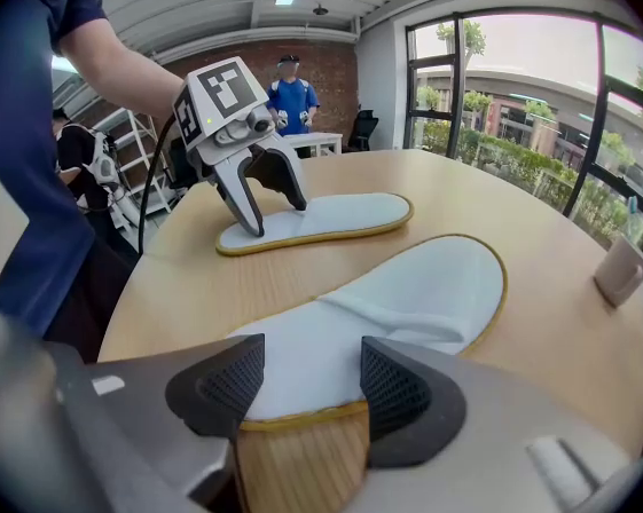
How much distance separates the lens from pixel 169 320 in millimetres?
110

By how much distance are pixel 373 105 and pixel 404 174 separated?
3.277 m

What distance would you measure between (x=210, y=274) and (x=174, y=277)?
0.151ft

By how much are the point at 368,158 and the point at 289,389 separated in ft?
1.998

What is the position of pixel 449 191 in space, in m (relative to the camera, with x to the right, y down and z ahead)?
(0.258, -0.128, 0.289)

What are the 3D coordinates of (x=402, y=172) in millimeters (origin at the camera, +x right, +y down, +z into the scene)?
(202, -206, 378)

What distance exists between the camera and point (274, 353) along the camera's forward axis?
95mm

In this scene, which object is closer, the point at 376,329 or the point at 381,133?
the point at 376,329

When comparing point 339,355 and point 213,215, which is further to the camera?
point 213,215

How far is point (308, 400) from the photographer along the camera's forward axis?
0.253 feet

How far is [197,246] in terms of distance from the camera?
7.33 inches

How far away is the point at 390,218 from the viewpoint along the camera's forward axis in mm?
202

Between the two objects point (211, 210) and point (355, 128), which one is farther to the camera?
point (355, 128)

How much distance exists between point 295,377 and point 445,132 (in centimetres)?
301.0

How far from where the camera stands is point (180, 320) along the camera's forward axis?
0.111 meters

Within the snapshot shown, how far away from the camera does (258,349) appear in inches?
3.28

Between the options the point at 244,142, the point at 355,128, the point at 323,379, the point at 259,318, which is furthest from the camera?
the point at 355,128

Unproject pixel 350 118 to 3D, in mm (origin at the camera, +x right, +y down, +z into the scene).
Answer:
(585, -2722, 2833)

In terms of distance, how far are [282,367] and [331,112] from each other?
3.793m

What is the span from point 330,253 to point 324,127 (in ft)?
11.890

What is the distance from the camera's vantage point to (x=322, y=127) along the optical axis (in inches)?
110.85

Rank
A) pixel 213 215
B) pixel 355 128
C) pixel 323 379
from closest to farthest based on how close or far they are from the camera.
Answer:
pixel 323 379
pixel 213 215
pixel 355 128

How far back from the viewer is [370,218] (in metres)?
0.204
